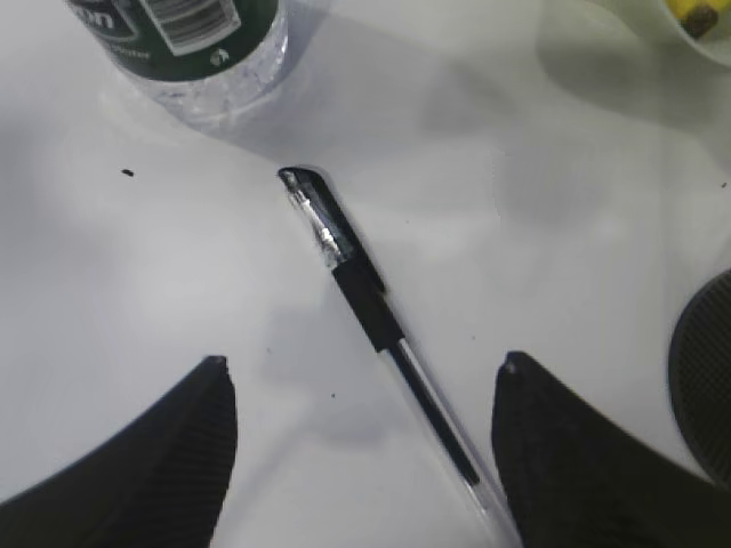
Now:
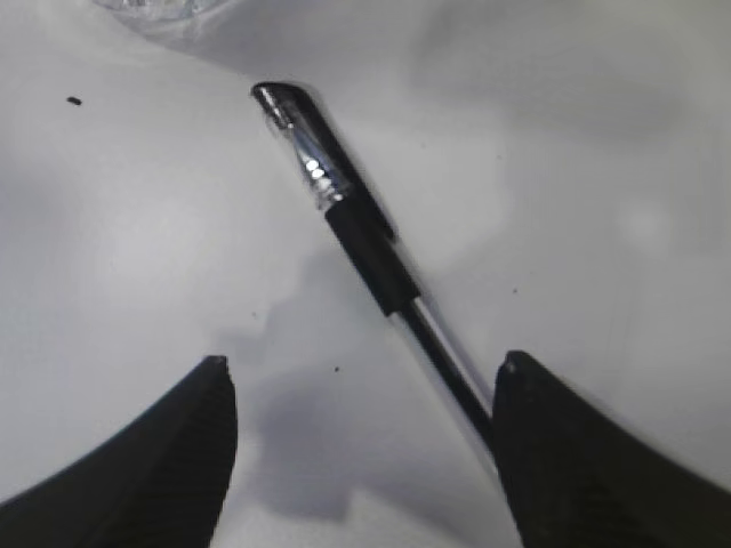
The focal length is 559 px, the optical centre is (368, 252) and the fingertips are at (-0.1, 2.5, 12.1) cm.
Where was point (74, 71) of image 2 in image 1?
[127, 148]
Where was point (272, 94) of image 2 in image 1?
[294, 176]
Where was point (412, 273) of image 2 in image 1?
[399, 319]
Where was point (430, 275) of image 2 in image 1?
[413, 323]
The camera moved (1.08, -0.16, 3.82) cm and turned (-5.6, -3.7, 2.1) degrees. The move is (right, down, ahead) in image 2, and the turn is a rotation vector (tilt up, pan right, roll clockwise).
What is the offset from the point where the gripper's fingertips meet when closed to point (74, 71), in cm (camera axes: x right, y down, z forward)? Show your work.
In image 1: (127, 148)
Lens distortion: small
Corrected for the turn = (127, 148) rotated by (5.6, 3.7, -2.1) degrees = (159, 102)
Disparity in x = 159 - 74 = 85 px
Pixels from centre = 159 - 368 = -209 px
Depth = (focal length * move right - pixels from centre * move ahead) / disparity = (559 * 1.08 - (-209) * 3.82) / 85 = (603.72 - (-798.38)) / 85 = 1402.1 / 85 = 16.5 cm
Right of the camera = (x - centre x) * depth / focal length = (74 - 368) * 16.5 / 559 = -8.7 cm
Down from the camera = (y - centre y) * depth / focal length = (71 - 252) * 16.5 / 559 = -5.3 cm
Offset = (right, down, depth) - fingertips = (-8.7, -5.3, 16.5) - (-0.1, 2.5, 12.1) = (-8.6, -7.8, 4.4) cm
If I closed now, would that point be between the fingertips? no
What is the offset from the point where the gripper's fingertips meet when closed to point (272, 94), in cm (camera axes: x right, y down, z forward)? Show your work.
In image 1: (294, 176)
Lens distortion: small
Corrected for the turn = (294, 176) rotated by (5.6, 3.7, -2.1) degrees = (326, 122)
Disparity in x = 326 - 272 = 54 px
Pixels from centre = 326 - 368 = -42 px
Depth = (focal length * move right - pixels from centre * move ahead) / disparity = (559 * 1.08 - (-42) * 3.82) / 54 = (603.72 - (-160.44)) / 54 = 764.16 / 54 = 14.2 cm
Right of the camera = (x - centre x) * depth / focal length = (272 - 368) * 14.2 / 559 = -2.4 cm
Down from the camera = (y - centre y) * depth / focal length = (94 - 252) * 14.2 / 559 = -4.0 cm
Offset = (right, down, depth) - fingertips = (-2.4, -4.0, 14.2) - (-0.1, 2.5, 12.1) = (-2.3, -6.5, 2.1) cm
If I closed now, would that point be between the fingertips? no
